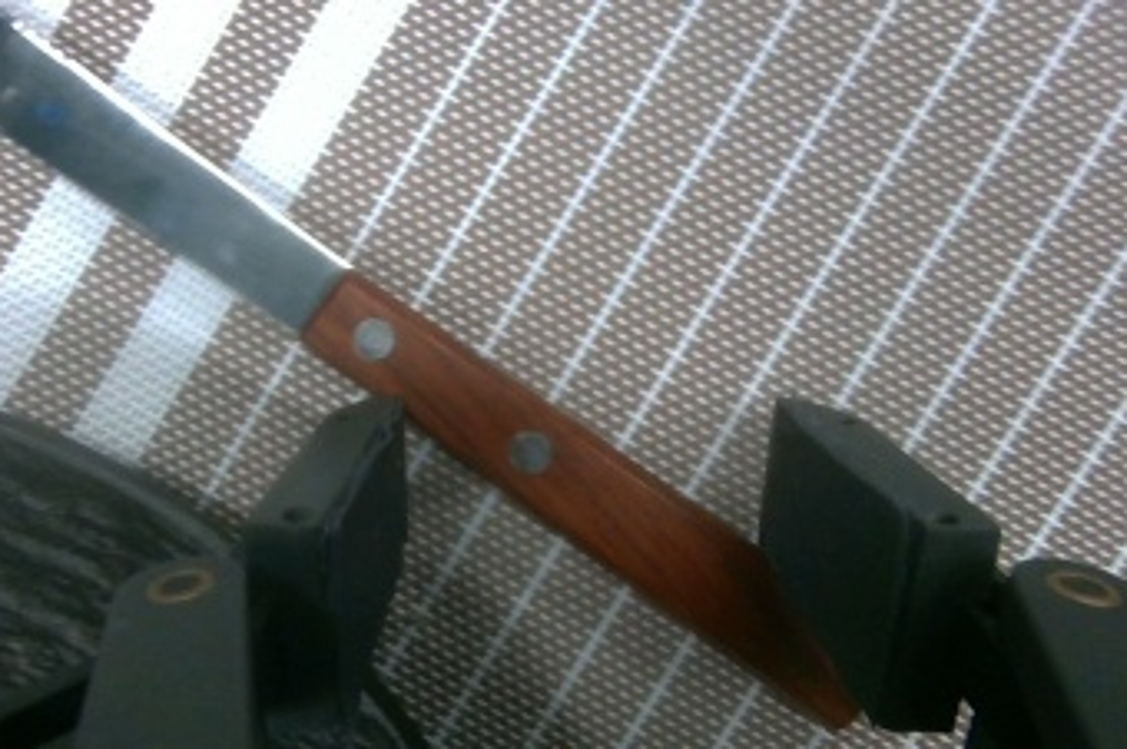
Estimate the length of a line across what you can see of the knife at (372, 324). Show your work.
Actual size: about 1.3 cm
Opposite edges: (340, 369), (391, 299)
Size in pixels = sqrt((391 - 340)^2 + (369 - 299)^2) = 87 px
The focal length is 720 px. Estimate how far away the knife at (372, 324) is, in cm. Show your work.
Distance = focal length * actual size / size in pixels = 720 * 1.3 / 87 = 10.8 cm
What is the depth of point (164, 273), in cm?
11.5
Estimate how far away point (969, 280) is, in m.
0.115
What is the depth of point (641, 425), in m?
0.116
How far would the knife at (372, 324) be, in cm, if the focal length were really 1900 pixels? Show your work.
Distance = focal length * actual size / size in pixels = 1900 * 1.3 / 87 = 28.4 cm
